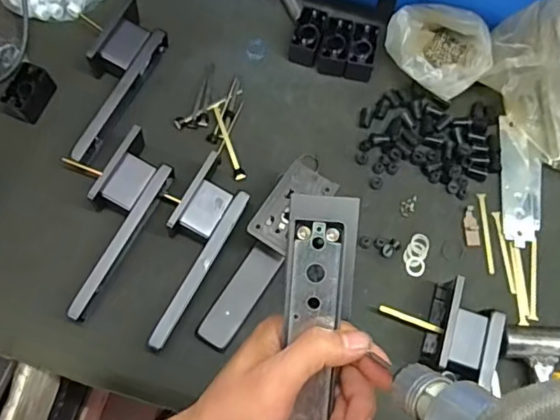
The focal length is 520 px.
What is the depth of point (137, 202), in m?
0.479
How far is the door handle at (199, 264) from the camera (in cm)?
49.2
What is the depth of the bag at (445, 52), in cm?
53.7
